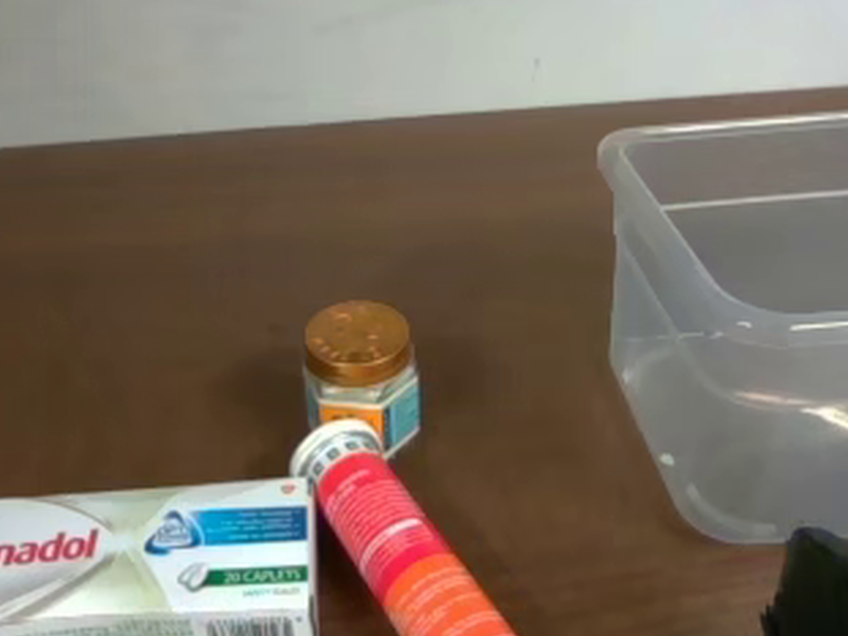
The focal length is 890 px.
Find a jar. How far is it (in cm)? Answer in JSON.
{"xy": [361, 375], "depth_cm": 31.7}
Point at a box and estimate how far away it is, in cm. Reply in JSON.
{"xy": [143, 577], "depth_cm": 26.6}
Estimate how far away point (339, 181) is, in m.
0.548
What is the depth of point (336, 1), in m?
0.585
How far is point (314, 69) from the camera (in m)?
0.609
